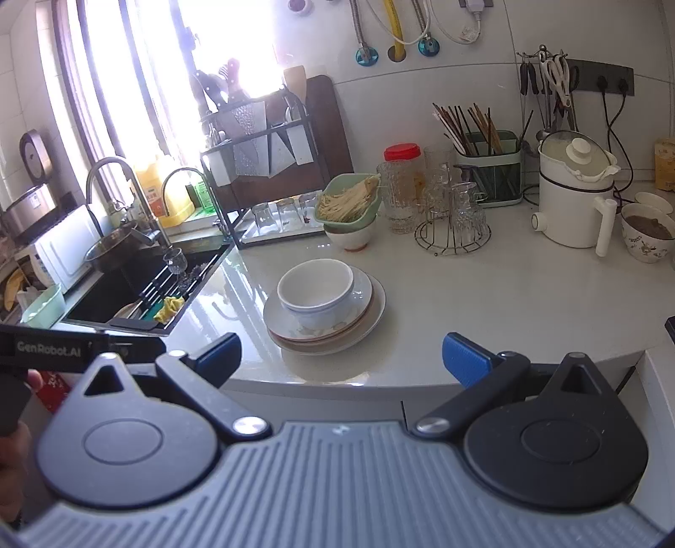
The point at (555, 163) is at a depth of 46.0 cm.
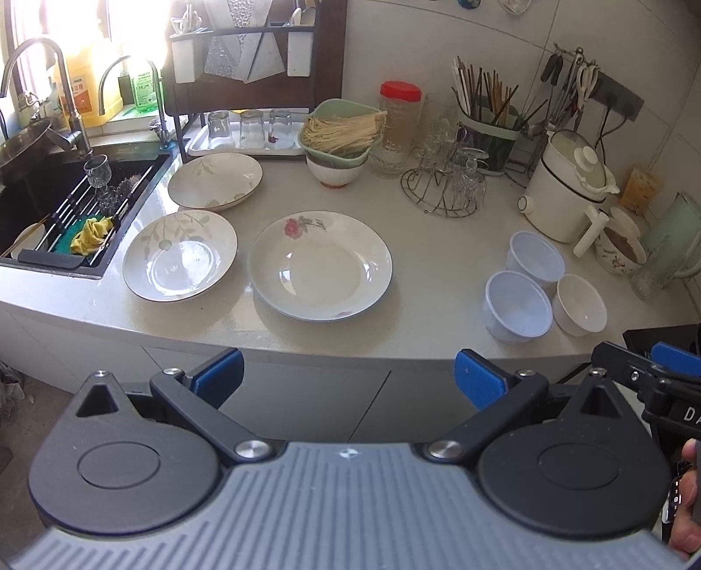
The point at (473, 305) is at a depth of 48.1 cm.
